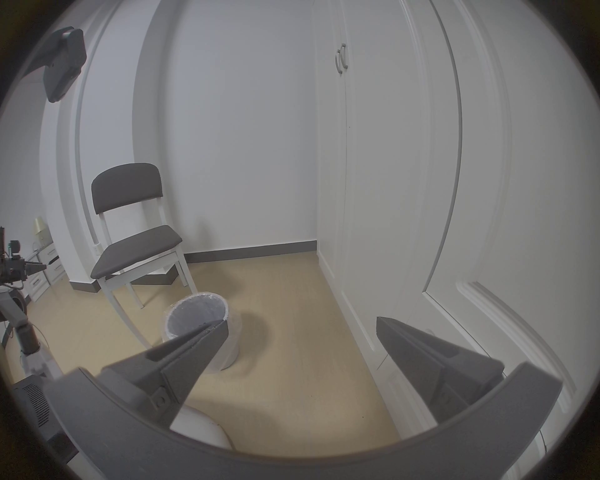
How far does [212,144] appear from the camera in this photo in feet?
2.911

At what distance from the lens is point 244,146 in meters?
0.933

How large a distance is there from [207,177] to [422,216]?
1.181 m

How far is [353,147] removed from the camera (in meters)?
0.452

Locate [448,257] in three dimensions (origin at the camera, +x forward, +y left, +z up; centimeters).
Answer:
(19.6, -23.1, -2.7)

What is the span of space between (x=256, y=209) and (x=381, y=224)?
0.918 meters

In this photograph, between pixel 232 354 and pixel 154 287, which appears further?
pixel 154 287

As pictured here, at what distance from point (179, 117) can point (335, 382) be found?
1642mm

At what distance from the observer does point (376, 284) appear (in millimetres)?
421

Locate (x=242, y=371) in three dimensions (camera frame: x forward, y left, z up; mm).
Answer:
(486, 216, -493)

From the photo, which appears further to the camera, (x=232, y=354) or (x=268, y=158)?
(x=268, y=158)

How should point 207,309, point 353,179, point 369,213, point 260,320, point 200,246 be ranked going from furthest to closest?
point 200,246
point 260,320
point 207,309
point 353,179
point 369,213

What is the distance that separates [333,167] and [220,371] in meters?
0.935

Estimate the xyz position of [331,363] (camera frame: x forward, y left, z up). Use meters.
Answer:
(0.515, -0.121, -0.468)

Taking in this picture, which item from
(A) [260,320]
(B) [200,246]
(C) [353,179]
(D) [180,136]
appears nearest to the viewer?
(C) [353,179]

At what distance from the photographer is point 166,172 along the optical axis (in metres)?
0.886

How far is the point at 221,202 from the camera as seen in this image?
1.053 m

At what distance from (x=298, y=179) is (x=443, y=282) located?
1.034m

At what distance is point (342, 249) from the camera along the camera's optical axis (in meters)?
0.646

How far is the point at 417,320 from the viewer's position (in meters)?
0.255

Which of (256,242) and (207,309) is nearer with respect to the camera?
(207,309)

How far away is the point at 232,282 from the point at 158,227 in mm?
552

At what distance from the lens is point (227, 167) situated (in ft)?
3.176
